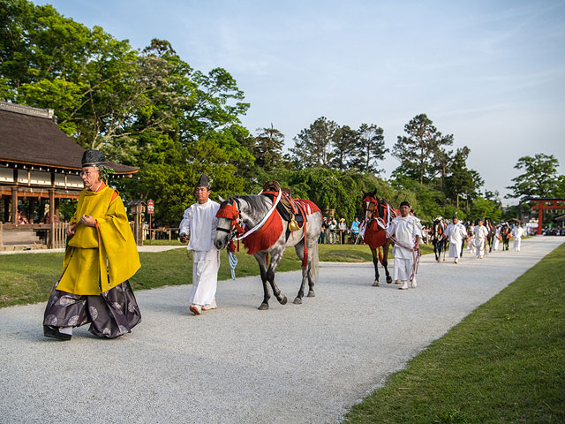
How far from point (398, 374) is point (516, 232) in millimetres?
29398

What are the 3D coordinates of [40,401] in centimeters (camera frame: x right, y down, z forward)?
(-189, 147, 359)

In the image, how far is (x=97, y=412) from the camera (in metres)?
3.41

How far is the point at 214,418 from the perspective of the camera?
334cm

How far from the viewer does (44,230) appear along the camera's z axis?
20.3m

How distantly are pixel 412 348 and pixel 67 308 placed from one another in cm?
406

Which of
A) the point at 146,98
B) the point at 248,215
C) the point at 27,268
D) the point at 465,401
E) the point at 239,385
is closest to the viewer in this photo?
the point at 465,401

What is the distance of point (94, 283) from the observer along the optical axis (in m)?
5.44

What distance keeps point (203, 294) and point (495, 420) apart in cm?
510

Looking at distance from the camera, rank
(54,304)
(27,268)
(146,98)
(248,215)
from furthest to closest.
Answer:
(146,98)
(27,268)
(248,215)
(54,304)

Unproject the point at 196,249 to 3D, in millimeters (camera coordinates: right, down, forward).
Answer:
(-1393, 607, 7453)

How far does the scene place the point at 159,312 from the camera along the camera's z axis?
7.48 m

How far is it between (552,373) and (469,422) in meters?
1.10

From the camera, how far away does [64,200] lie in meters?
32.7

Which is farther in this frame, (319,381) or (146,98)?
(146,98)

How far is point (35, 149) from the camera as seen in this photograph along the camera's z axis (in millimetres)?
20156

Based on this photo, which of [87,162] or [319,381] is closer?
[319,381]

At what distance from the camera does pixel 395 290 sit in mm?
10570

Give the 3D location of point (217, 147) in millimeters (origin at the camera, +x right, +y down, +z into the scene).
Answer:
(-4632, -4569, 32875)

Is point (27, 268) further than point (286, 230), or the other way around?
point (27, 268)

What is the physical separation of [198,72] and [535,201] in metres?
62.8

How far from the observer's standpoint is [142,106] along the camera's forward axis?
104ft

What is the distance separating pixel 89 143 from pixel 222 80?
12830mm
